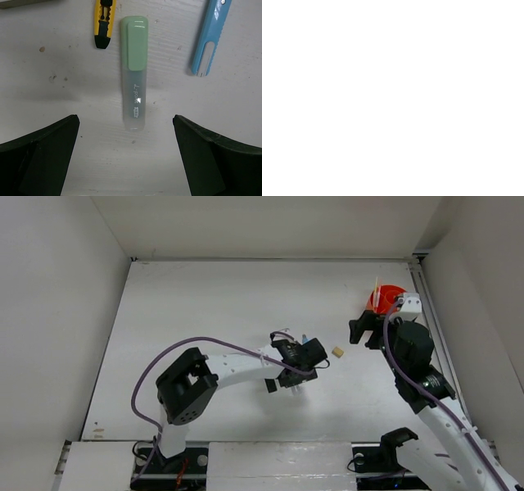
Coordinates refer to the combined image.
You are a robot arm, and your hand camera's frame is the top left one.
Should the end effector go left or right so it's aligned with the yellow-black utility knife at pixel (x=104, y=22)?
Left.
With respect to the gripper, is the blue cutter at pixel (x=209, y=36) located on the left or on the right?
Right.
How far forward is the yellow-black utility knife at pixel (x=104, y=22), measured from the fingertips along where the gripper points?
Approximately 5.1 cm.
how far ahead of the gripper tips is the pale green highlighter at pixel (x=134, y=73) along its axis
Approximately 3.2 cm.
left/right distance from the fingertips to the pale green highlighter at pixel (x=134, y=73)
0.8 cm to the right.
